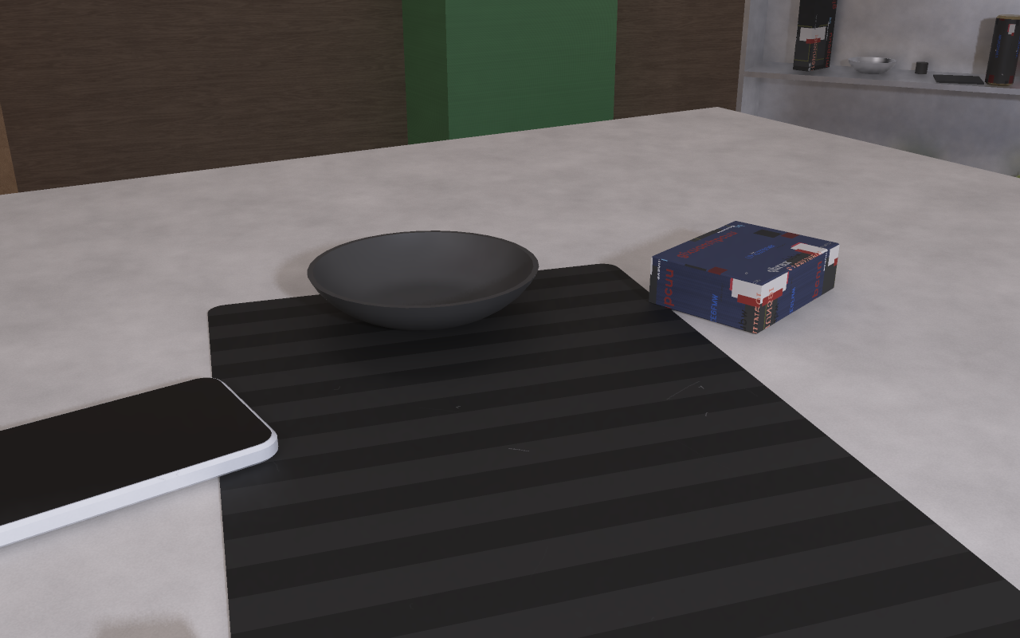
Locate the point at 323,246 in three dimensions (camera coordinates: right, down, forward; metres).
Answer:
(-0.122, -0.047, 0.640)

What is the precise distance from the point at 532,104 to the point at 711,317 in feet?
8.14

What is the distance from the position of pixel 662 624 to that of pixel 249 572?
135mm

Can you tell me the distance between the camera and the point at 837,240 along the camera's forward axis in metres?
0.65

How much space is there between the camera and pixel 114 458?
37.4 cm

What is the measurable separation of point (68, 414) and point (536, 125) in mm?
2627

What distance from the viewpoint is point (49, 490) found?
353 millimetres

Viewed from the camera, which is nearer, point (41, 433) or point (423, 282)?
point (41, 433)

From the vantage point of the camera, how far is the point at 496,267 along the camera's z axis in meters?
0.56

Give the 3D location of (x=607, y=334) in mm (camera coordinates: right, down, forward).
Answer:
(50, 8, 503)

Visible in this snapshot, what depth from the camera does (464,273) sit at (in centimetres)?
56.6

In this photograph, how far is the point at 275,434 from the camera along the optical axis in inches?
15.48

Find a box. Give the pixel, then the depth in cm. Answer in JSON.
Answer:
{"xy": [743, 275], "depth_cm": 50.3}

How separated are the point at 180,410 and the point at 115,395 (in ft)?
0.17

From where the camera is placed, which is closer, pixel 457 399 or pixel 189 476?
pixel 189 476

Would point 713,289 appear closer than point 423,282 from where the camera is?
Yes

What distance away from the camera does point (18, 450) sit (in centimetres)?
38.0

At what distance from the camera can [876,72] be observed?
2.11 m
